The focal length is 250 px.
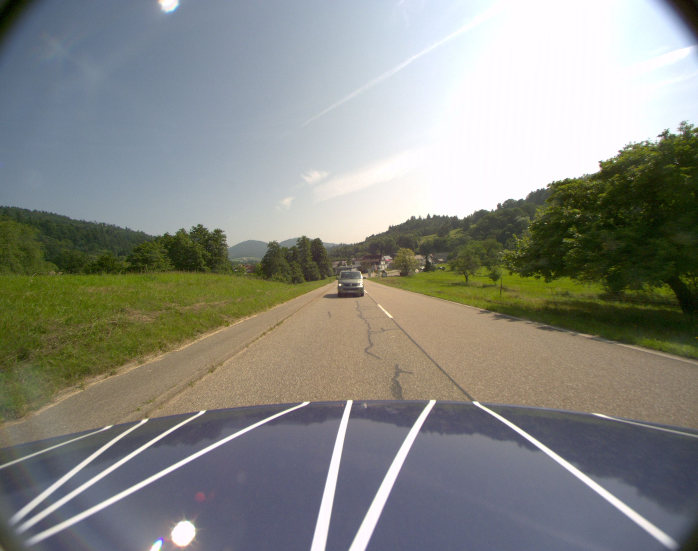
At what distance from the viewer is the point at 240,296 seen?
1181 cm

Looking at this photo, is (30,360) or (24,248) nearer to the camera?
(30,360)

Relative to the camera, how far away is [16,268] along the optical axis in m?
48.3

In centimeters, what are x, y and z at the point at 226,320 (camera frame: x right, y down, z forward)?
(-410, 139, 811)

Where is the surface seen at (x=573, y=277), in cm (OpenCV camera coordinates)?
(781, -1, 858)

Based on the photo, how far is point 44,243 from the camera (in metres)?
52.8

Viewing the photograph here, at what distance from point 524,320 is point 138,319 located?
10.8m

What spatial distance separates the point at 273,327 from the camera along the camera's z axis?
7828 millimetres

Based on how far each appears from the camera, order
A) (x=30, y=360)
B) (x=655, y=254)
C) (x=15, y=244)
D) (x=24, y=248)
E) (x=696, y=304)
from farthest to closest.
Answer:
(x=24, y=248), (x=15, y=244), (x=696, y=304), (x=655, y=254), (x=30, y=360)

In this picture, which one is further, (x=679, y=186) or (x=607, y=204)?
(x=607, y=204)

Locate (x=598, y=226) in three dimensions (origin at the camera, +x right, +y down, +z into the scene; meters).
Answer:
(7.75, -1.62, 7.66)

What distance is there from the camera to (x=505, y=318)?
8.20 metres

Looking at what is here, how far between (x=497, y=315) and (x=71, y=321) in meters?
11.7

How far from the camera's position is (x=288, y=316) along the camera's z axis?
991 cm

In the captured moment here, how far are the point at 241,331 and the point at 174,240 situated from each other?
64.8 m

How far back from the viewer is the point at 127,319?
231 inches

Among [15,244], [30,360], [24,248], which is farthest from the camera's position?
[24,248]

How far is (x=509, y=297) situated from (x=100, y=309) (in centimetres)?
1600

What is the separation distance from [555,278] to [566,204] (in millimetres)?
3152

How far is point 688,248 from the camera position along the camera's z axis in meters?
5.99

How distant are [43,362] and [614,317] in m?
13.8

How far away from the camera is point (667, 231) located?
6.76 m
